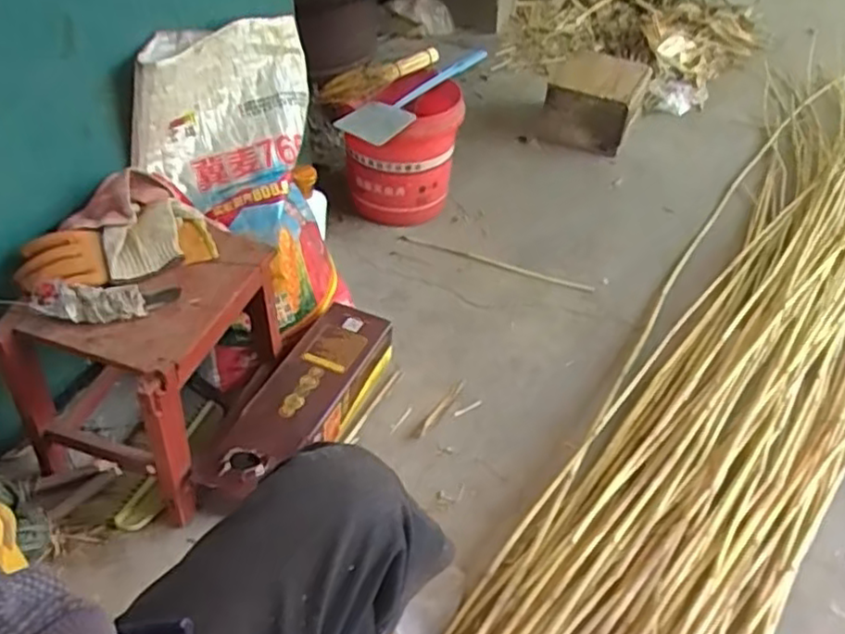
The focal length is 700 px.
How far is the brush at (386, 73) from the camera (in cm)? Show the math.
Opposite edges: (321, 104), (434, 47)
True size across the view ≈ 26.6 cm
Size in the image = √((434 − 321)² + (104 − 47)²) = 127 px
Distance = focal length × true size ÷ size in the image = 700 × 26.6 ÷ 127 = 146.6 cm
